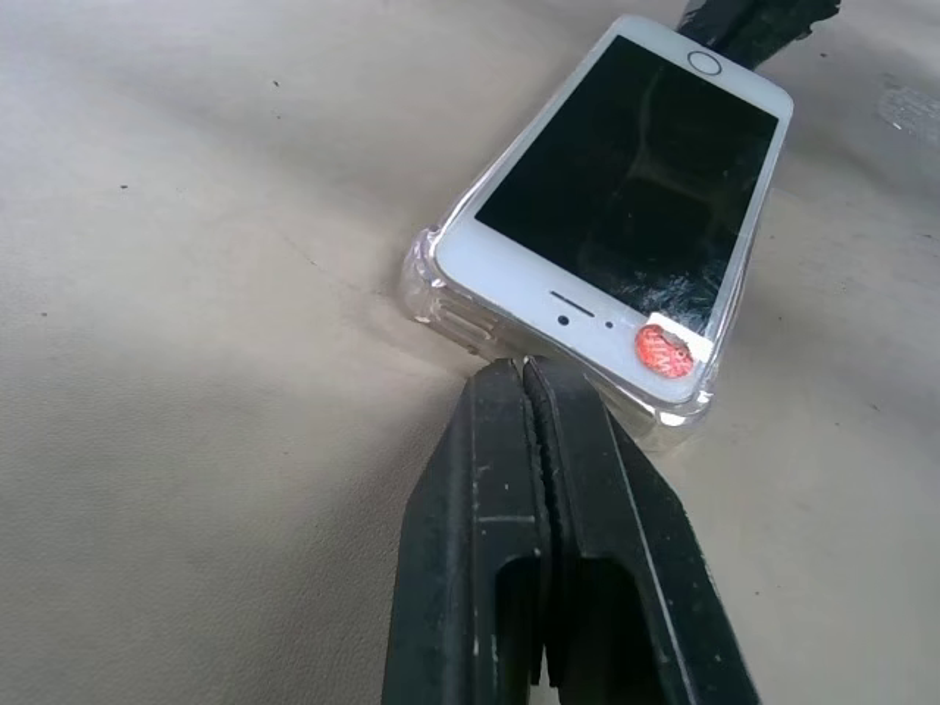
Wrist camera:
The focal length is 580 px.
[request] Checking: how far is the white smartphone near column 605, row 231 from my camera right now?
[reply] about 12.1 cm
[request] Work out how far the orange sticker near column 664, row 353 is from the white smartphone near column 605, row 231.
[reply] about 3.0 cm
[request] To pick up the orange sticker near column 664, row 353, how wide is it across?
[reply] about 1.2 cm
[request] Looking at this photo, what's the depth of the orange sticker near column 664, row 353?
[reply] about 10.8 cm
